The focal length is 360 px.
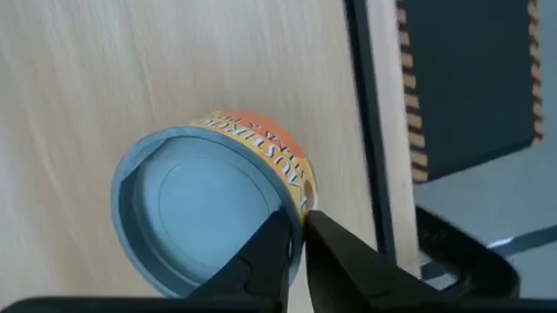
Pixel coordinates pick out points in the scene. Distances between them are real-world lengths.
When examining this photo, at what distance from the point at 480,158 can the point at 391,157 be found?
1.09 m

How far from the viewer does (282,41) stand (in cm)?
15.2

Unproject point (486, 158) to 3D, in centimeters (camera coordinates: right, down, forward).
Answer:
(64.3, 0.8, 113.4)

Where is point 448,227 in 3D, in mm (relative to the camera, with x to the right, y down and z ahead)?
(130, 55, 278)

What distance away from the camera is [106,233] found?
0.492 ft

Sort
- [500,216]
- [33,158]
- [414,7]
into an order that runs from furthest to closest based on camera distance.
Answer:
1. [500,216]
2. [414,7]
3. [33,158]

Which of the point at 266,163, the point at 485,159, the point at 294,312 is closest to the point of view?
the point at 266,163

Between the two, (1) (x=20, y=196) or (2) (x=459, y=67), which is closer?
(1) (x=20, y=196)

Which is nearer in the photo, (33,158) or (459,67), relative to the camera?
(33,158)

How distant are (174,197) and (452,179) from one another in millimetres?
1220

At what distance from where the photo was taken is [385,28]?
0.590 ft

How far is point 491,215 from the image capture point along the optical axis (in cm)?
125.1

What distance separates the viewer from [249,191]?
0.11m

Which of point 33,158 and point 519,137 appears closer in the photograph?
point 33,158

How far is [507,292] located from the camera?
213 millimetres

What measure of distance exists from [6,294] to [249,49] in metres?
0.15

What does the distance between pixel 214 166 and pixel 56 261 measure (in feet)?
0.31

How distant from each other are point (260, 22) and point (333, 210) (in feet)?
0.30

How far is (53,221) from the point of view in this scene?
0.14 metres

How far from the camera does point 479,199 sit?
1.22 m

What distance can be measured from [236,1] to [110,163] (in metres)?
0.08

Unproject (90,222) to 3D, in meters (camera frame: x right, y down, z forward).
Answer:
(-0.080, 0.028, 0.148)

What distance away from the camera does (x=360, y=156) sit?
0.566 feet
